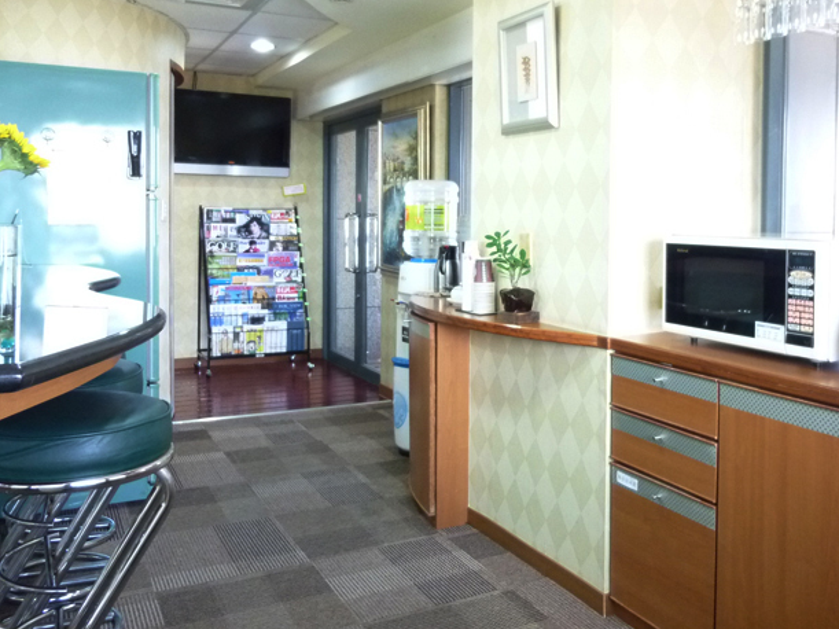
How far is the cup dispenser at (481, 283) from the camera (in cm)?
299.4
